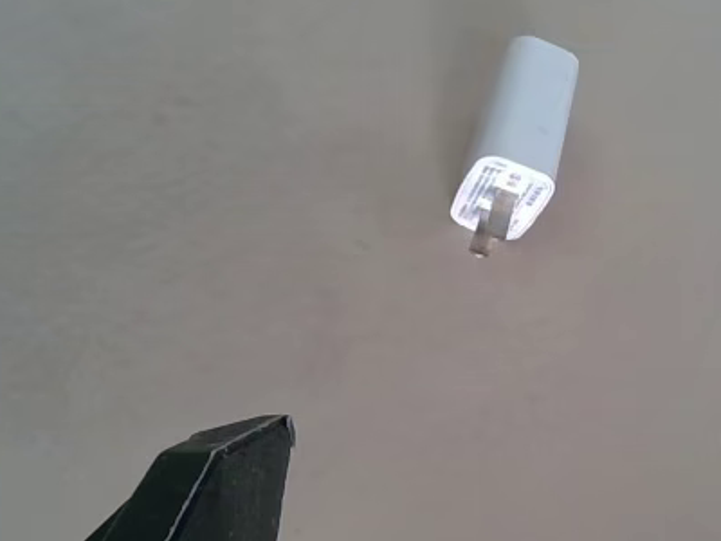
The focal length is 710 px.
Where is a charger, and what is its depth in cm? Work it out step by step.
Pixel: (518, 132)
Opposite edges: (482, 254), (557, 47)
Apparent size = √((557 − 482)² + (254 − 47)²) = 220 px
True size ≈ 6.4 cm
Depth = focal length × true size ÷ apparent size = 710 × 6.4 ÷ 220 = 20.7 cm
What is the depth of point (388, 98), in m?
0.234
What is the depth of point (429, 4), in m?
0.251
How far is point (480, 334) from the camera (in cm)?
22.0
